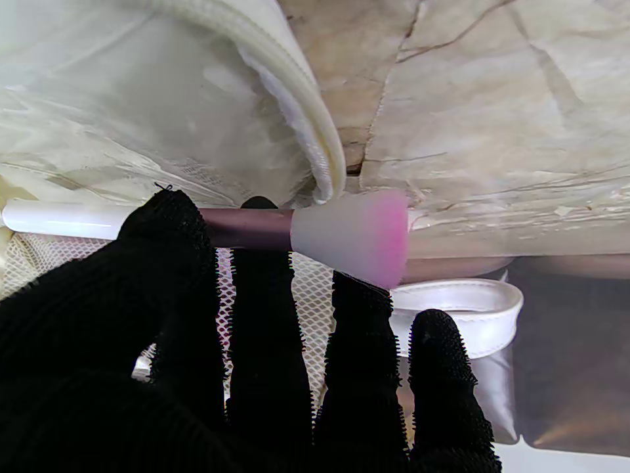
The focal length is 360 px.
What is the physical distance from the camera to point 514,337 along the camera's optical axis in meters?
0.452

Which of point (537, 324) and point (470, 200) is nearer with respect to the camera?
point (470, 200)

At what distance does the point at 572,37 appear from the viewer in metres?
0.079

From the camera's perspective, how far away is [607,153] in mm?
133

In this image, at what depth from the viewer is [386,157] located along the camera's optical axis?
13.7 cm

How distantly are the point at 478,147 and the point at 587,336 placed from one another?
418mm

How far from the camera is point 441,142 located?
12.5 centimetres

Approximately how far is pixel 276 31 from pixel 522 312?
48.2 centimetres

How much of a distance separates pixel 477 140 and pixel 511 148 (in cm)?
1.5

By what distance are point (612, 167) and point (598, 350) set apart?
14.73 inches

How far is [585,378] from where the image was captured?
0.419 meters

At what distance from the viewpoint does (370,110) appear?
0.105 meters

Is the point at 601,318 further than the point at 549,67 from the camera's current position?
Yes

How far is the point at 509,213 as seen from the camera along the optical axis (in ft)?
0.728

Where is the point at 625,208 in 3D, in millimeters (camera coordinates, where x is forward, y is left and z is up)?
(225, -179, 16)

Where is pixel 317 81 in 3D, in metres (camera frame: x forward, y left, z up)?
(0.092, 0.000, 0.039)

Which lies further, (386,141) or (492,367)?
(492,367)

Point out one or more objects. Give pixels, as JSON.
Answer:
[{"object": "pink-tipped brush", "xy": [351, 235]}]
